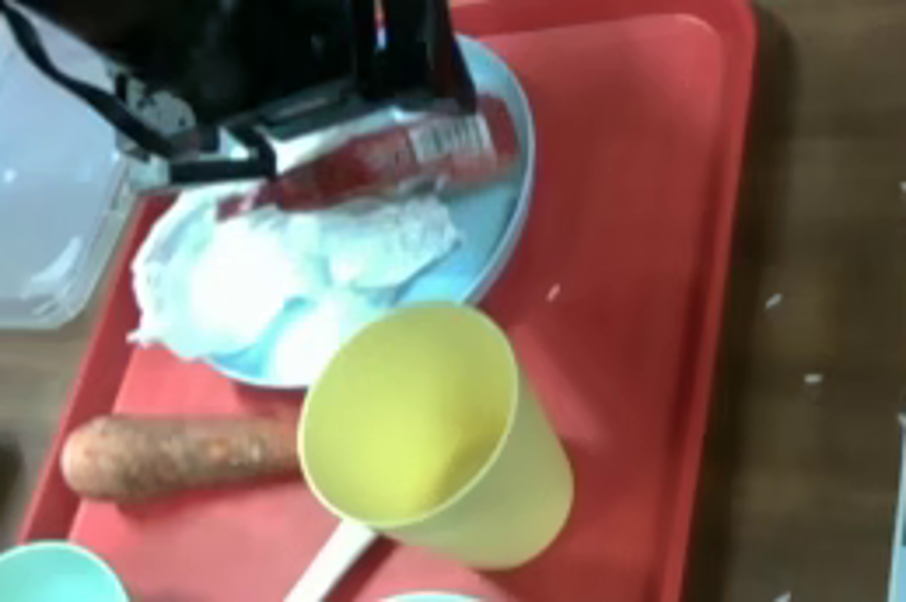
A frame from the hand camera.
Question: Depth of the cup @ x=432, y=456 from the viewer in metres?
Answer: Roughly 0.403 metres.

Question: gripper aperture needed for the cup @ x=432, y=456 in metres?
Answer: Around 0.075 metres, I'd say.

